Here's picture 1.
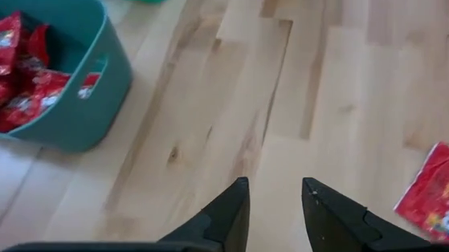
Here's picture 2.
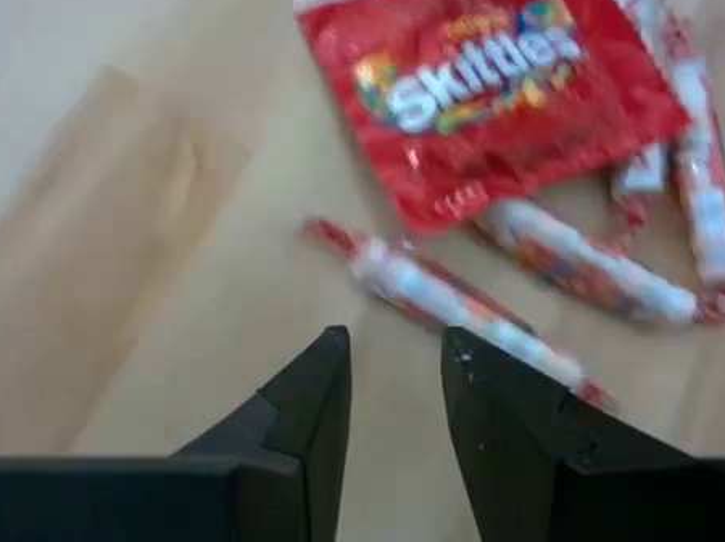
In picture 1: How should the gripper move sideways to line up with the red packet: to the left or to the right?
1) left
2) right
1
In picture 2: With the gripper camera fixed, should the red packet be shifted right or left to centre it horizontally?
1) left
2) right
1
